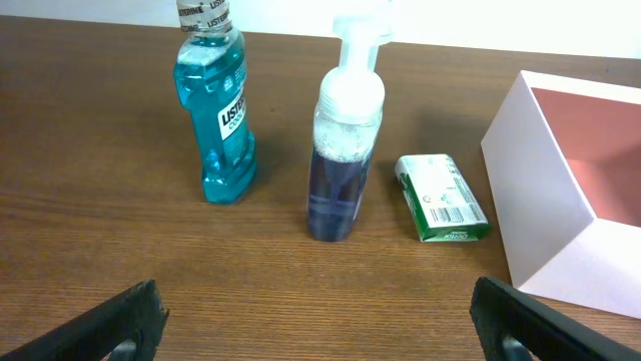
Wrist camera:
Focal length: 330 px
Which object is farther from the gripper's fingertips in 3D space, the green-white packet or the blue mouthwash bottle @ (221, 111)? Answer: green-white packet
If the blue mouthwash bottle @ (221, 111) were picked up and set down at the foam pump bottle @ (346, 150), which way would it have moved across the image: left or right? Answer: right
